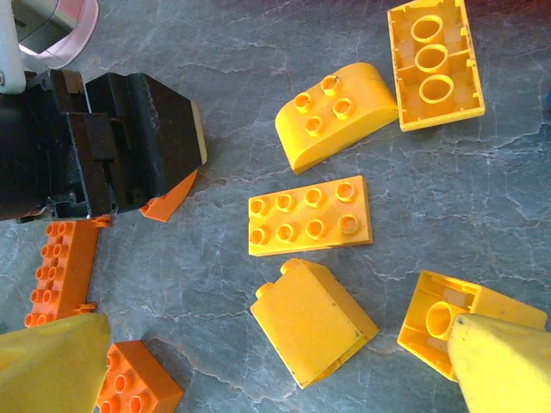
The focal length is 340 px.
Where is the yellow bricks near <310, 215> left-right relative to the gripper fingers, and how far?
Right: 0.6 inches.
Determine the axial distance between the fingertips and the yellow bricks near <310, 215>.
Approximately 3.1 inches.
